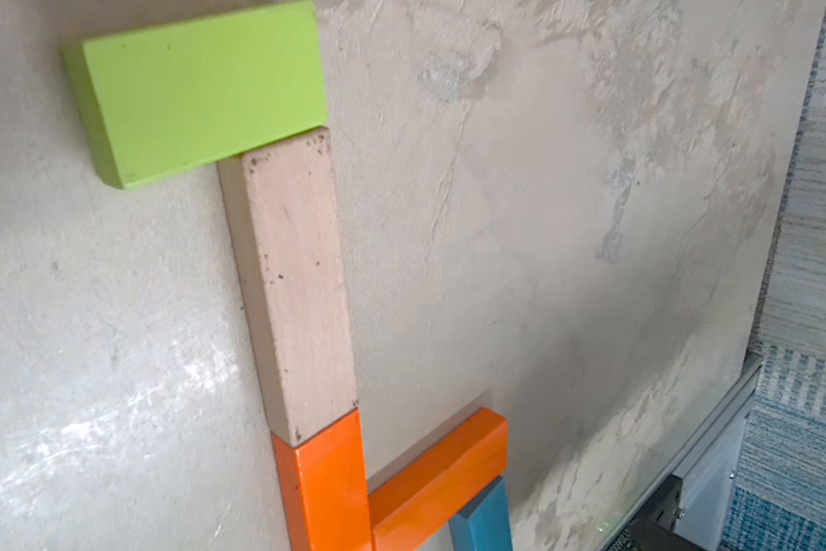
Query: Please tell me how long the green block at (192,91) is. Report lengths in millimeters.
Result: 59 mm
Query: Okay, and how long is the tan wooden block at (278,180) in millimeters?
Result: 84 mm
Query: Which is nearer to the camera, would you say: the orange block at (457,468) or the tan wooden block at (278,180)?
Result: the tan wooden block
Query: Set the gripper width for the tan wooden block at (278,180): how wide is it in millimeters?
Result: 29 mm
Query: Estimate the distance between the camera and the green block at (192,91). Report lengths in millimeters.
Result: 127 mm
